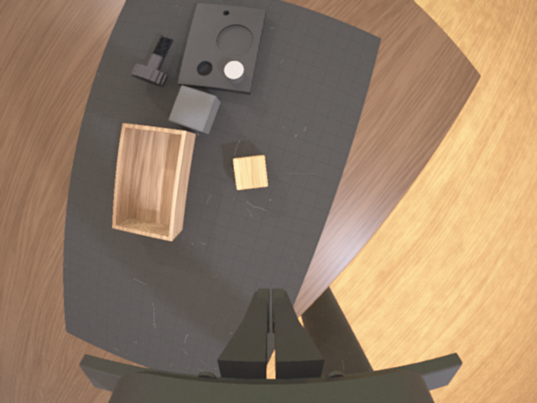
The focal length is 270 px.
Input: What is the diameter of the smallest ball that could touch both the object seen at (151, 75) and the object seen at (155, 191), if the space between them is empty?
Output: 0.044 m
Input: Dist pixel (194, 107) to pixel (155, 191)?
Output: 0.104 m
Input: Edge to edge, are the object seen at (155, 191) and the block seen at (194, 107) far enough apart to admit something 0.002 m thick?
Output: yes
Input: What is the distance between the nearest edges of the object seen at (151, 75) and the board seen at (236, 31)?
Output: 0.012 m
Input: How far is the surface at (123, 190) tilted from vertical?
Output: 0 deg
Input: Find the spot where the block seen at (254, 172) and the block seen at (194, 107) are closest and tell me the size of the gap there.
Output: 0.038 m
